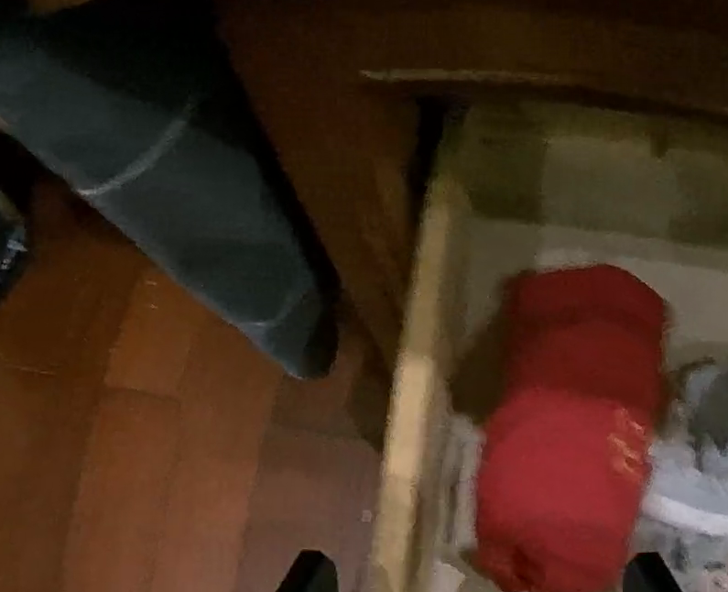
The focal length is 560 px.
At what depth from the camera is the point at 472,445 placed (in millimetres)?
222

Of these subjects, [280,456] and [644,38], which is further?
[280,456]

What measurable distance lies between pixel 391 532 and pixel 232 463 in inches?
15.79

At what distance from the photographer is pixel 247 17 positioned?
119 mm

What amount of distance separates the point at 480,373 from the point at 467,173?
0.084 metres

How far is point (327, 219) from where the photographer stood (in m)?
0.197

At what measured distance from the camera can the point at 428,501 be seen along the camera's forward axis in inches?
6.92

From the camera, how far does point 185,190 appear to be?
6.39 inches

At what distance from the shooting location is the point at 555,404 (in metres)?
0.176

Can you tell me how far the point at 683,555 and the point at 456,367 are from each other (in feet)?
0.394

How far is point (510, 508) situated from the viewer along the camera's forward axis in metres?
0.161

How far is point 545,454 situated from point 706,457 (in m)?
0.074

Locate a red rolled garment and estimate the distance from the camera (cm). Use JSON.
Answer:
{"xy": [569, 436], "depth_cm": 16.9}

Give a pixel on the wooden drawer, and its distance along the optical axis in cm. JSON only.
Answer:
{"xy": [409, 508], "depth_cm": 15.4}

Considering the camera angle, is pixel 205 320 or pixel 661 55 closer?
pixel 661 55

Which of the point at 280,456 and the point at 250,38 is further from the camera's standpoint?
the point at 280,456

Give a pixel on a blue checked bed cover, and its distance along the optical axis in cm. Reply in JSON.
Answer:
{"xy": [148, 161], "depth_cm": 14.3}

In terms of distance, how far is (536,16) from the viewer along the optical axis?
105 mm

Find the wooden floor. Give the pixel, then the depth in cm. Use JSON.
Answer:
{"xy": [121, 464], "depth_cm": 54.8}

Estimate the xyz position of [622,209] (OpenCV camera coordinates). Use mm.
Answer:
(123, -46, 254)

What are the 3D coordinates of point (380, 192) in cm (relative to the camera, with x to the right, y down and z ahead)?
(0.5, -3.4, 18.2)
